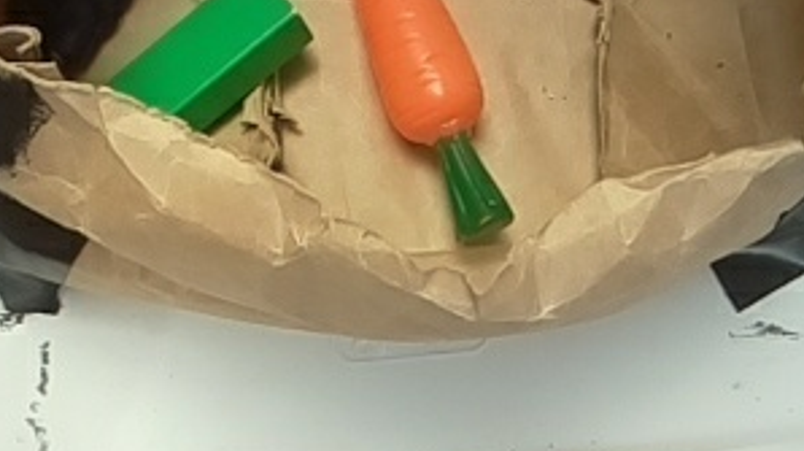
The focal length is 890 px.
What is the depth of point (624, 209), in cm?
16.8
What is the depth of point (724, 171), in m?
0.167
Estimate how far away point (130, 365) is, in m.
0.288
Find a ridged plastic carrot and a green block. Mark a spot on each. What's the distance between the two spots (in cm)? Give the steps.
Ridged plastic carrot: at (419, 58), depth ~ 26.4 cm
Green block: at (246, 31), depth ~ 26.9 cm
Gap in the image plane ~ 5.3 cm
Depth gap = 26.9 - 26.4 = 0.5 cm
Straight-line distance = sqrt(gap in the image plane**2 + depth gap**2) = sqrt(5.3**2 + 0.5**2) = 5.3 cm
